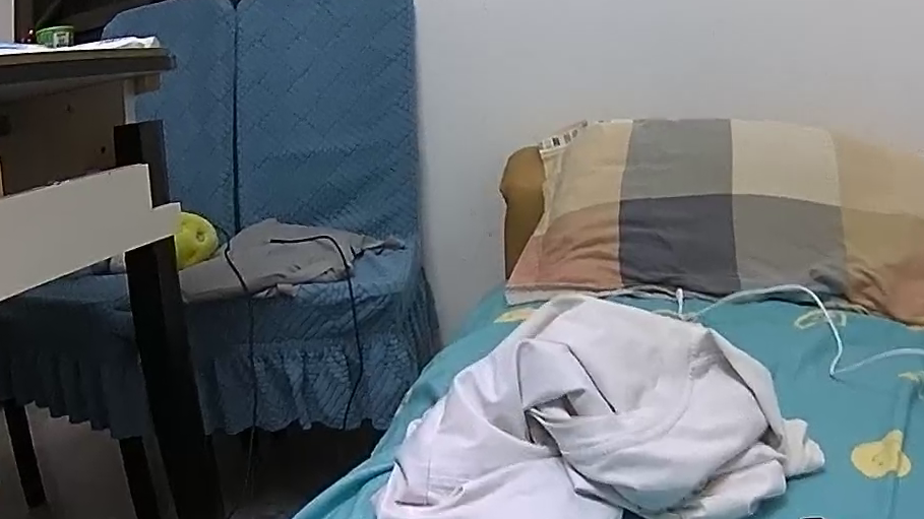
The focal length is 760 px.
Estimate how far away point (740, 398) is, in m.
0.55
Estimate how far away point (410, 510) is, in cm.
48.1
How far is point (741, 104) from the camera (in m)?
1.29
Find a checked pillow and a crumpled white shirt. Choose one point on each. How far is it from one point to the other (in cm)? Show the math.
Checked pillow: pixel (751, 225), depth: about 108.4 cm
Crumpled white shirt: pixel (599, 439), depth: about 49.6 cm
Offset across the image: about 36.0 cm
Depth offset = 108.4 - 49.6 = 58.8 cm
Total distance = sqrt(offset across the image^2 + depth offset^2) = sqrt(36.0^2 + 58.8^2) = 68.9 cm
